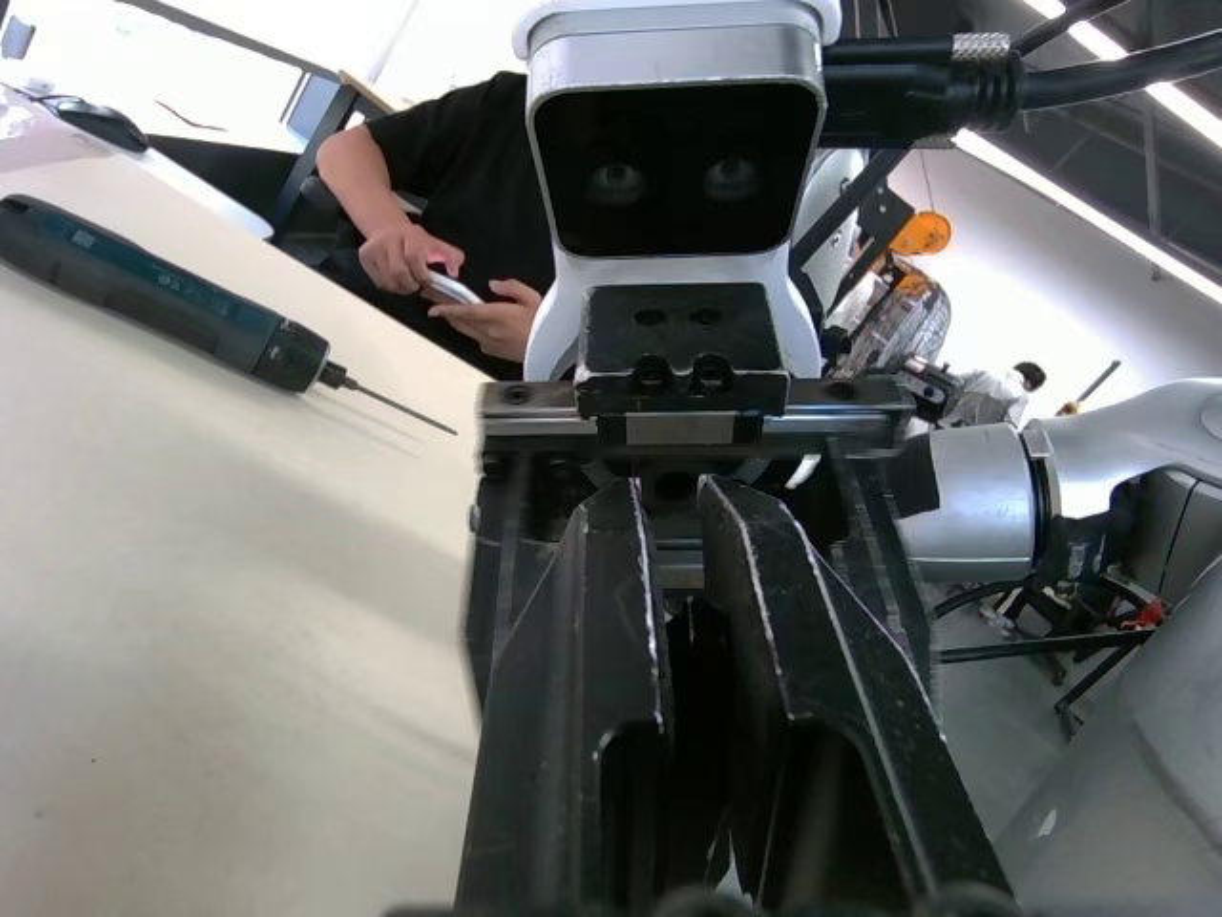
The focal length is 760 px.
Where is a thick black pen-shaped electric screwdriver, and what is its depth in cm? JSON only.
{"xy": [163, 285], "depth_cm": 40.1}
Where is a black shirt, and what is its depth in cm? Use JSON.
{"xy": [457, 174], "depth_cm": 109.8}
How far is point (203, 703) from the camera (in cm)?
25.1
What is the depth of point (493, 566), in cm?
12.4
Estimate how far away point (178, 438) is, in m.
0.354
